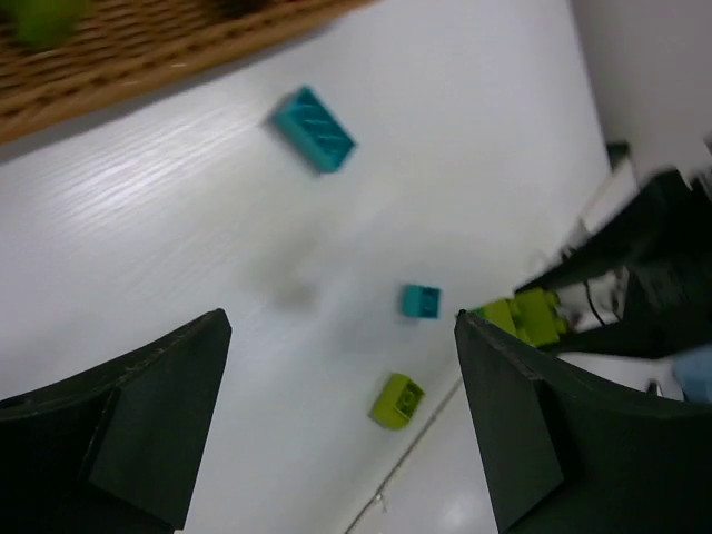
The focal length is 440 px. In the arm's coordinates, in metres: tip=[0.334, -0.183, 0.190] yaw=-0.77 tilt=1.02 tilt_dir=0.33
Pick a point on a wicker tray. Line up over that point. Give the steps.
Wicker tray: at (131, 47)
Spot straight below the gripper: (189, 293)
Error right in the image: about -0.036 m
Error up in the image: about 0.157 m
Image right, in the arm's axes = (cos(yaw), sin(yaw)) = (cos(-0.77), sin(-0.77)) = (0.718, -0.696)
Image up, in the arm's axes = (-sin(yaw), cos(yaw)) = (0.696, 0.718)
Move = error right * image right + error up * image up = -0.036 * (0.718, -0.696) + 0.157 * (0.696, 0.718) = (0.083, 0.138) m
Goal = tip + move = (0.334, -0.183) + (0.083, 0.138) = (0.417, -0.045) m
Length of the move = sqrt(0.083^2 + 0.138^2) = 0.161 m
Lined up already (within 0.02 m)? 0.161 >= 0.02, so no
